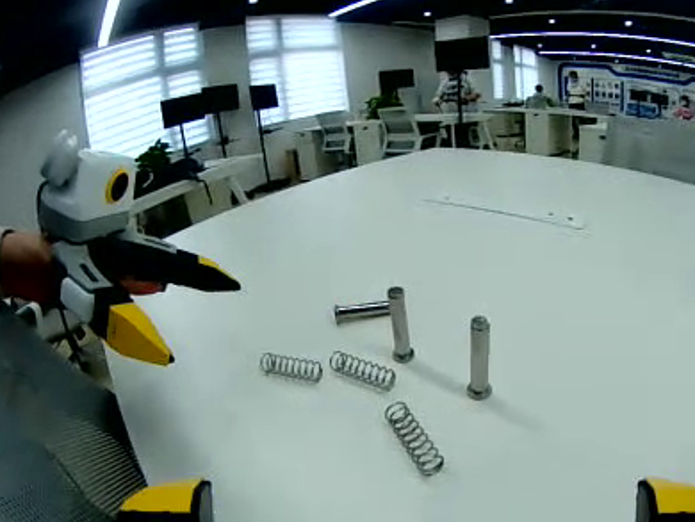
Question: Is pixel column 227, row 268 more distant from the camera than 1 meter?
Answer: no

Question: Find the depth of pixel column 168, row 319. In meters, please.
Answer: approx. 0.427 meters

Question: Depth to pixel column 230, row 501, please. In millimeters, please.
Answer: approx. 188 millimeters

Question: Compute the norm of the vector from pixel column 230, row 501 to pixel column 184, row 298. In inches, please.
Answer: approx. 13.2 inches

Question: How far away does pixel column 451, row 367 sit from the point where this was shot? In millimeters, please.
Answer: approx. 263 millimeters

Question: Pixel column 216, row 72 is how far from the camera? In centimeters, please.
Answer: approx. 404.9 centimeters

